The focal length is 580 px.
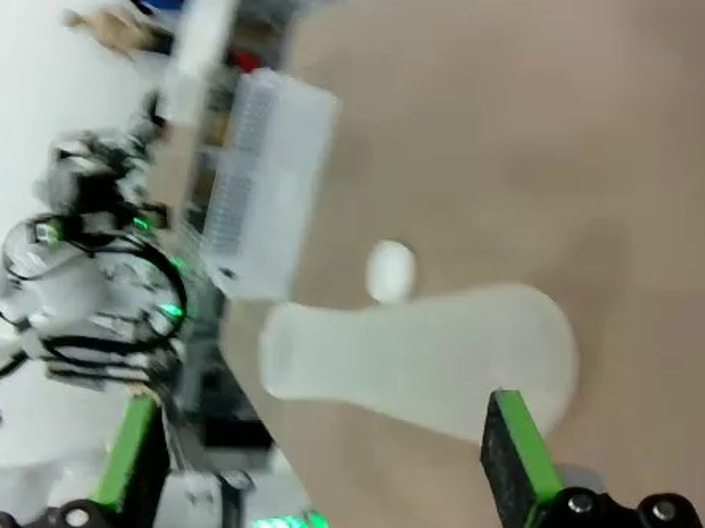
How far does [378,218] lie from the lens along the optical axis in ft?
1.830

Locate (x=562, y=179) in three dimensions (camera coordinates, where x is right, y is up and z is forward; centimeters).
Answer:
(13.7, 5.4, 35.3)

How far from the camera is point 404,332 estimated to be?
0.285 metres

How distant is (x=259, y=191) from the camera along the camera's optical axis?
0.863 metres

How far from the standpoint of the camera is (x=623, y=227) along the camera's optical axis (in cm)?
30.6

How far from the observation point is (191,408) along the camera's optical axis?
190.7cm

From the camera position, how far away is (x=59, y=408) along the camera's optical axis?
312.3cm

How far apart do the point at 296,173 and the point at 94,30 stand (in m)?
3.527

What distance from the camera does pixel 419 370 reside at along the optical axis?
0.284 metres

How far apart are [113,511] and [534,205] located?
0.338m

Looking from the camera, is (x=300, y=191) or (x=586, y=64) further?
(x=300, y=191)

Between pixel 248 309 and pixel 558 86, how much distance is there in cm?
62.0

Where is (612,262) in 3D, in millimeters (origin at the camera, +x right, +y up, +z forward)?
(151, 0, 310)

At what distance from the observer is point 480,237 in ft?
1.380

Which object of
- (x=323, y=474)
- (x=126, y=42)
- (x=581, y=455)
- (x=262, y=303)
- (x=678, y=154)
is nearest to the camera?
(x=678, y=154)

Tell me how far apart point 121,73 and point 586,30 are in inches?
153.70

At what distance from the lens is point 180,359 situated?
1.906 metres

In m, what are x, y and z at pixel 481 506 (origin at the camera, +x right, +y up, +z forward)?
(0.091, -0.166, 0.365)

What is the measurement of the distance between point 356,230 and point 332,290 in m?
0.075

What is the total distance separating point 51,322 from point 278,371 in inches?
19.90

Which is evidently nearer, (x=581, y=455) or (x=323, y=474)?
(x=581, y=455)

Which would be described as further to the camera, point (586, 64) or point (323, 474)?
point (323, 474)

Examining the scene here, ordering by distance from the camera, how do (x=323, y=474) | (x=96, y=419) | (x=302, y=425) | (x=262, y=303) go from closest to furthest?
(x=323, y=474)
(x=302, y=425)
(x=262, y=303)
(x=96, y=419)
